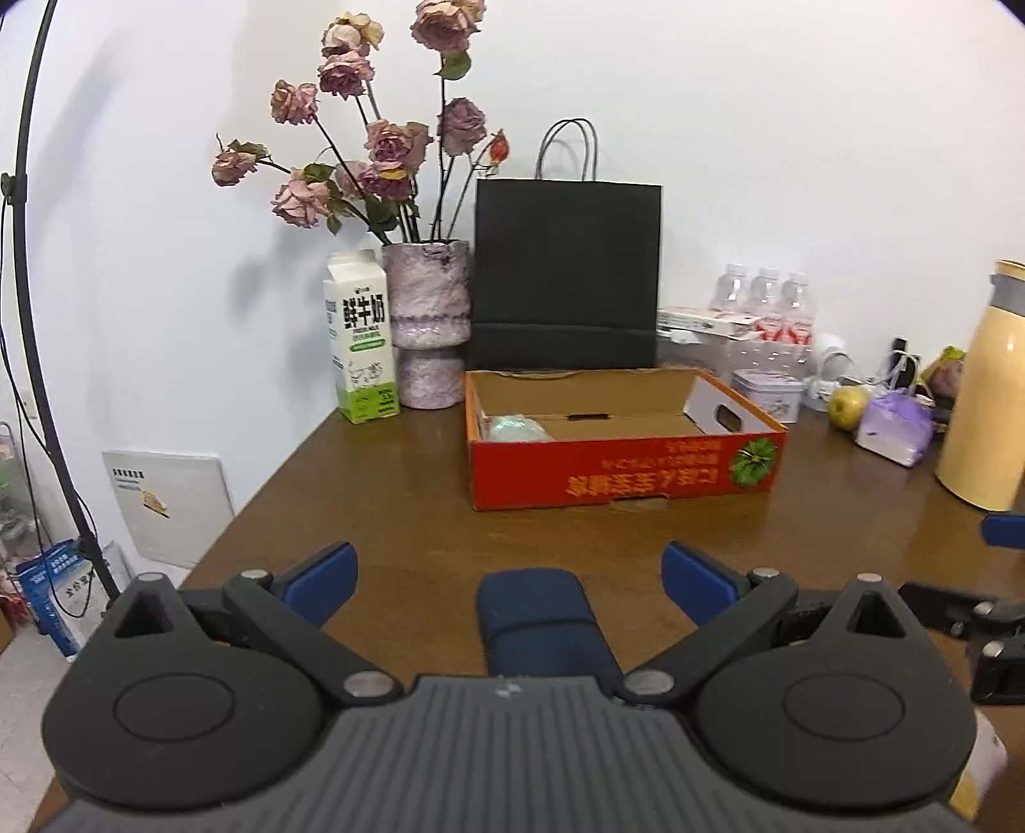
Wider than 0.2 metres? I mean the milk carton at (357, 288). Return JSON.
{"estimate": false}

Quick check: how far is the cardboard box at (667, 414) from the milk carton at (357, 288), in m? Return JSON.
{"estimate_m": 0.461}

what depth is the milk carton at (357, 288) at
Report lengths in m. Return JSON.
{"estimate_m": 0.582}

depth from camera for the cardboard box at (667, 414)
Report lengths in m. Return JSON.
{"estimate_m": 0.662}

